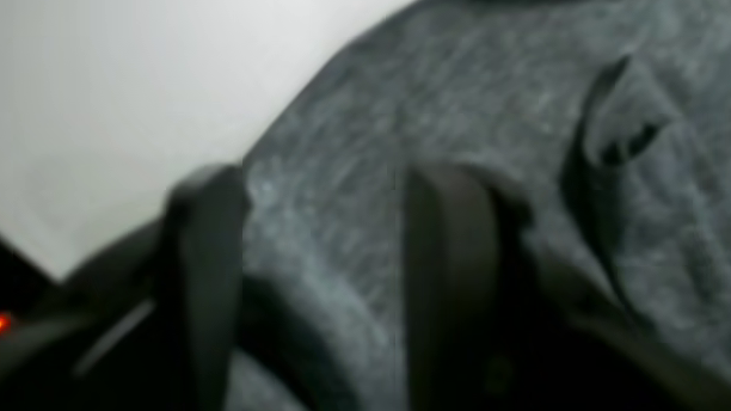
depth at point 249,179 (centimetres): 19
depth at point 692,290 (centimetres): 27
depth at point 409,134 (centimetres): 21
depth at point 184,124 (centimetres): 18
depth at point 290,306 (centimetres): 19
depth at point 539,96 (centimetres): 24
